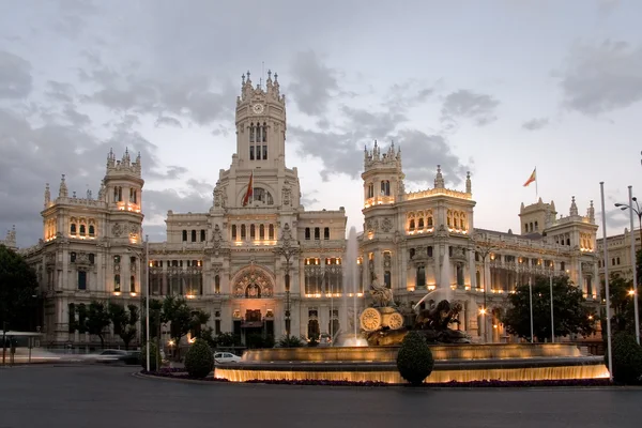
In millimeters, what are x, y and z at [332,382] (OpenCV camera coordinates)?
(552, 8283, 40625)

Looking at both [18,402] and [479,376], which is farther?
[479,376]

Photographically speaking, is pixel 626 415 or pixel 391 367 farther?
pixel 391 367

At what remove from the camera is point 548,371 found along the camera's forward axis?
135 ft

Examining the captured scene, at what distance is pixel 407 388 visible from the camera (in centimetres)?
3847

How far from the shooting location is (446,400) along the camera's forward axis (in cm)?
3278

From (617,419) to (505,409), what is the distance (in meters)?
4.44

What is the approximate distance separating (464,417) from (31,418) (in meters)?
14.3

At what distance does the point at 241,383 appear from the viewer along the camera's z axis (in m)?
43.1

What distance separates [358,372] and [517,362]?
806cm

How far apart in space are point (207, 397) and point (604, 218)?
24.6 m

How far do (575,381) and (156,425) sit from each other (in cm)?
2225

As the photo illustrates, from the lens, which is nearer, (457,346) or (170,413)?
(170,413)

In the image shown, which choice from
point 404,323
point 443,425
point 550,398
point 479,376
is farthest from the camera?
point 404,323

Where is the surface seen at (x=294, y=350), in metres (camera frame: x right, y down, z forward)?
(-1.59, 8.25, 50.00)

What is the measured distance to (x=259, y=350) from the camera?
53188 millimetres

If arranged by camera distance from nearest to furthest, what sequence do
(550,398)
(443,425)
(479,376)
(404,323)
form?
(443,425) → (550,398) → (479,376) → (404,323)

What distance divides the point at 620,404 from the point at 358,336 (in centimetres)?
2842

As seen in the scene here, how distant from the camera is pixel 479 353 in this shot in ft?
153

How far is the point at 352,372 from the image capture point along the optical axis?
4144 centimetres

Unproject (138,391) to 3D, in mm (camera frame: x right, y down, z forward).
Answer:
(-8953, 8690, 40562)

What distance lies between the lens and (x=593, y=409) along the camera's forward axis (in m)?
29.3

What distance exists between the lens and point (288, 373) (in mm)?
43469
